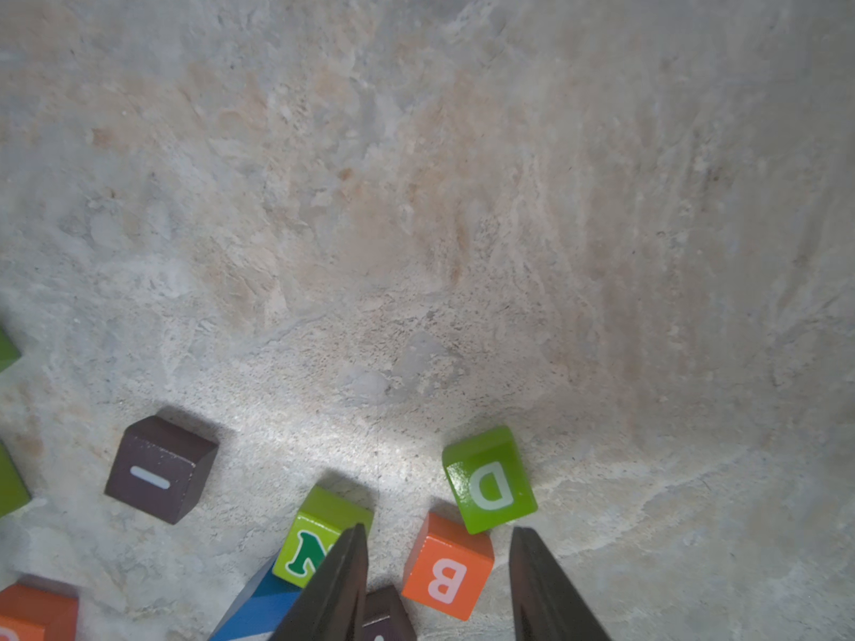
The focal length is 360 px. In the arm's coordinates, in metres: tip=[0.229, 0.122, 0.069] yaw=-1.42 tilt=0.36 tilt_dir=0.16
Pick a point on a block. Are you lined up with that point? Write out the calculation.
Block: pixel (162, 459)
Going straight down, the gripper lands at: (442, 456)
Offset right in the image ~ -0.109 m
Offset up in the image ~ 0.000 m
Image right, in the arm's axes = (cos(yaw), sin(yaw)) = (cos(-1.42), sin(-1.42)) = (0.150, -0.989)
Image up, in the arm's axes = (-sin(yaw), cos(yaw)) = (0.989, 0.150)
Move = offset right * image right + offset up * image up = -0.109 * (0.150, -0.989) + 0.000 * (0.989, 0.150) = (-0.016, 0.108) m
Target = tip + move = (0.229, 0.122) + (-0.016, 0.108) = (0.213, 0.230) m
Distance to move = sqrt((-0.016)**2 + 0.108**2) = 0.109 m
Lined up (within 0.02 m)? 0.109 >= 0.02, so no
